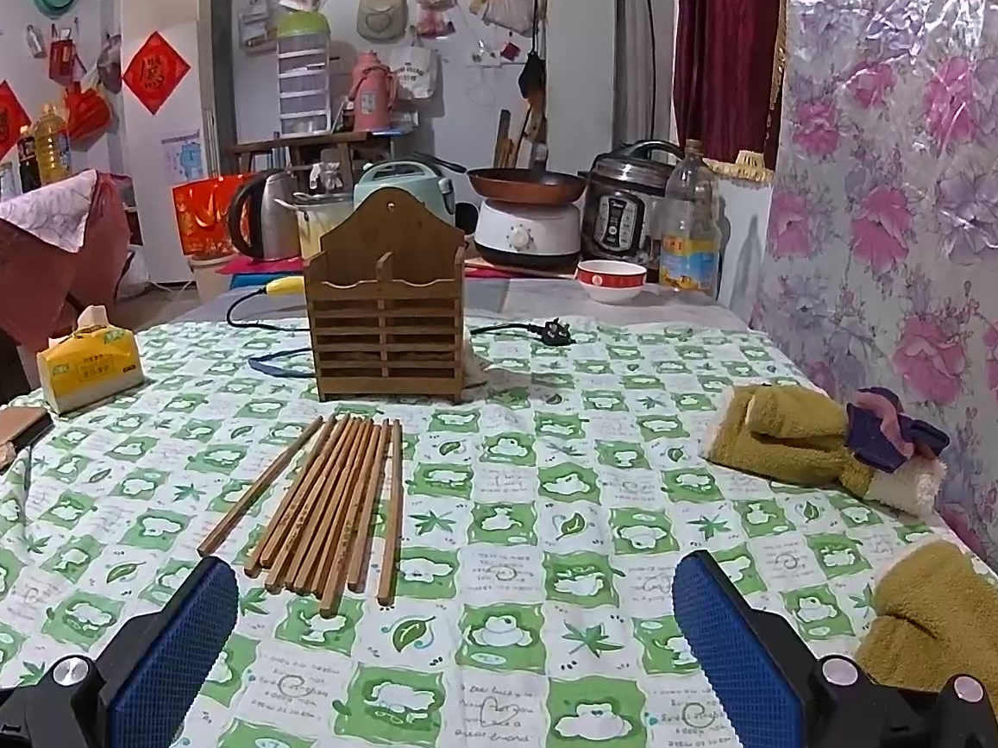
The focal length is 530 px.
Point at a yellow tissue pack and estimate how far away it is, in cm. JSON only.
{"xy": [93, 364], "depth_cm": 49.0}
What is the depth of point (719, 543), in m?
0.304
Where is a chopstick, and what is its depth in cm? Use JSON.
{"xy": [256, 488], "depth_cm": 36.3}
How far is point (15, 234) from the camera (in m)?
1.200
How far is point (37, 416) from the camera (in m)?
0.424
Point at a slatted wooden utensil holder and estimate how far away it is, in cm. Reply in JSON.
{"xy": [386, 282], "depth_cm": 46.1}
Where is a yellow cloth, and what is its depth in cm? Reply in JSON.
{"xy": [783, 434], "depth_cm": 35.7}
